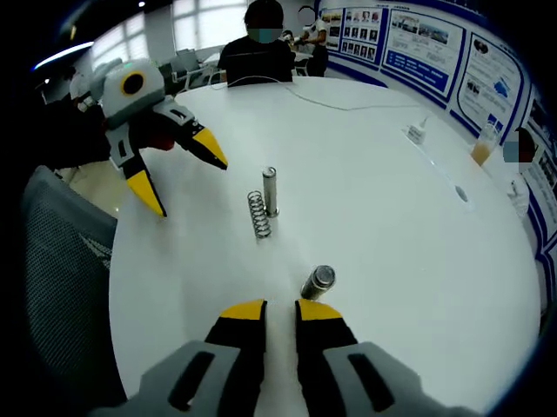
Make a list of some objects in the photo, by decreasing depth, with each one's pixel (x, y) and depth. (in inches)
- white plastic bottle: [416, 133]; 11.8 in
- metal spring: [260, 221]; 7.3 in
- metal cylinder: [269, 175]; 5.8 in
- metal cylinder: [322, 278]; 3.9 in

